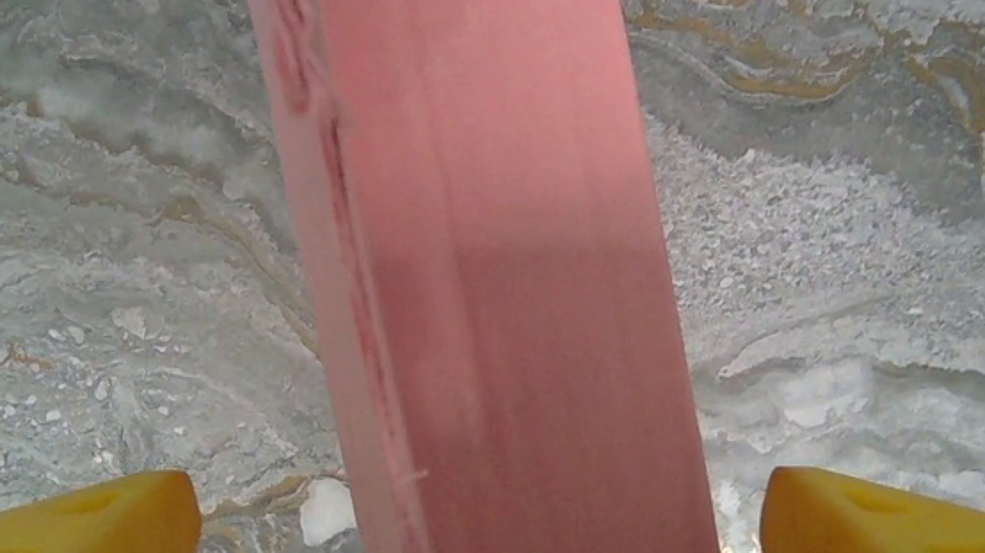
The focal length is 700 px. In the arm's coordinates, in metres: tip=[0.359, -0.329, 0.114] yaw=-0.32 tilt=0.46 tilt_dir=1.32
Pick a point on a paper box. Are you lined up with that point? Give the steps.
Paper box: at (495, 303)
Where the gripper would land: (477, 510)
Gap right in the image ≈ 0.003 m
Gap up in the image ≈ 0.029 m
Image right, in the arm's axes = (cos(yaw), sin(yaw)) = (cos(-0.32), sin(-0.32)) = (0.949, -0.315)
Image up, in the arm's axes = (-sin(yaw), cos(yaw)) = (0.315, 0.949)
Move = gap right * image right + gap up * image up = 0.003 * (0.949, -0.315) + 0.029 * (0.315, 0.949) = (0.012, 0.027) m
New position = tip + move = (0.359, -0.329) + (0.012, 0.027) = (0.371, -0.302) m
Length of the move = sqrt(0.012^2 + 0.027^2) = 0.030 m
Lined up (within 0.02 m)? 0.030 >= 0.02, so no
